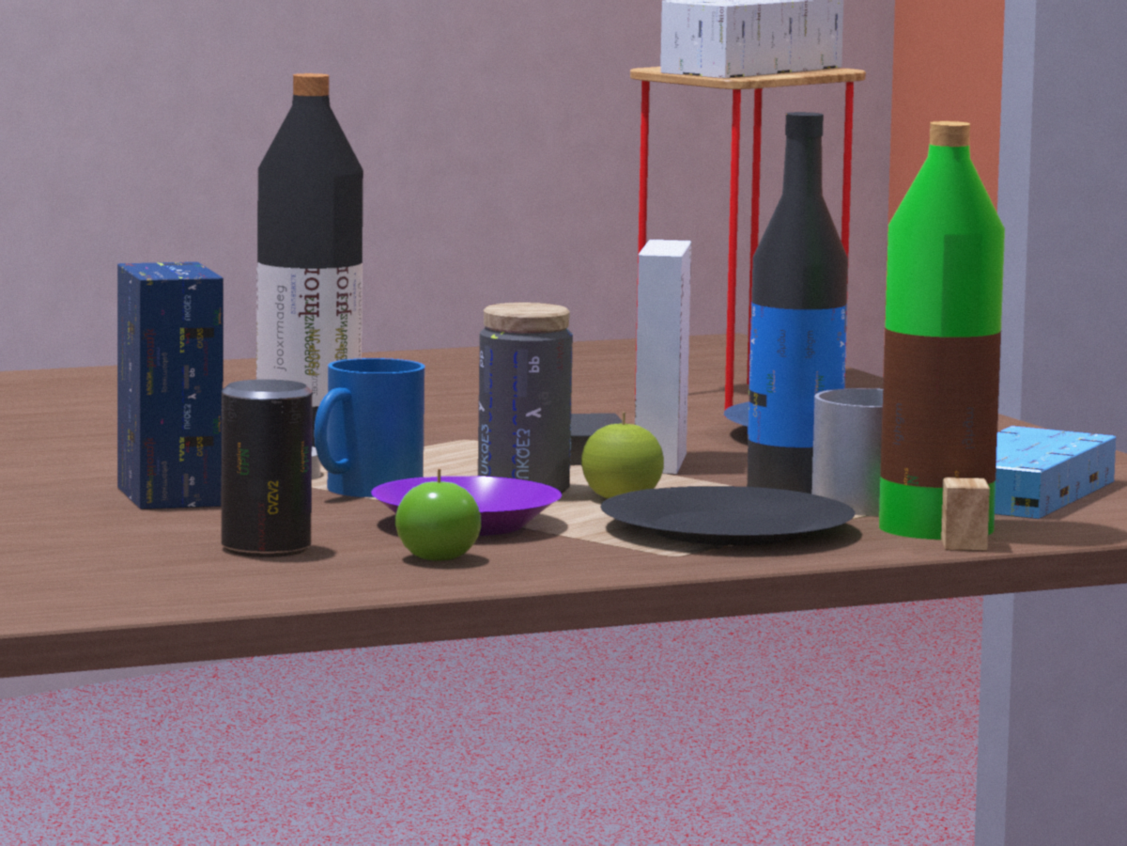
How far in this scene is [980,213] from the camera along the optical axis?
305.0cm

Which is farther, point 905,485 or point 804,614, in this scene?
point 804,614

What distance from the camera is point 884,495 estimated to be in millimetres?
3103

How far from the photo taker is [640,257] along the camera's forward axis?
3.295 meters

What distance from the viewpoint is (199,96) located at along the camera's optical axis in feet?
21.382

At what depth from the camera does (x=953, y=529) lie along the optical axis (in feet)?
9.958

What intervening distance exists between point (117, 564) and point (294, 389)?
180 millimetres

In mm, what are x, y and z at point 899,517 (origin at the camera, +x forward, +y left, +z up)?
(3088, -255, -72)

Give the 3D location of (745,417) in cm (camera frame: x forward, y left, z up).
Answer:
(352.0, -15.7, 0.4)

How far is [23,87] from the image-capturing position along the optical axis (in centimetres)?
629.4

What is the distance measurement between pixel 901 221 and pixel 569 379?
311 millimetres

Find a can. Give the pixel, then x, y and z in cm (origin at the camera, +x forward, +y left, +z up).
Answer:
(267, 467), at (295.4, 21.5, -3.2)

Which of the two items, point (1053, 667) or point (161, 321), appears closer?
point (161, 321)

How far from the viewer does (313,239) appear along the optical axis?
3357 millimetres

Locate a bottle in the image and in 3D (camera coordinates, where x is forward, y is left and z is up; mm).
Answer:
[309,244], at (3358, 210, 147)

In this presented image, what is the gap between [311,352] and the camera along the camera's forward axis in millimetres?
3373

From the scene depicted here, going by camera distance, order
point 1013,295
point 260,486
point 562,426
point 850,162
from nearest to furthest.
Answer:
point 260,486, point 562,426, point 850,162, point 1013,295

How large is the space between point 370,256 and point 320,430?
364.0 cm

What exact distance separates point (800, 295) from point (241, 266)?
11.446 ft
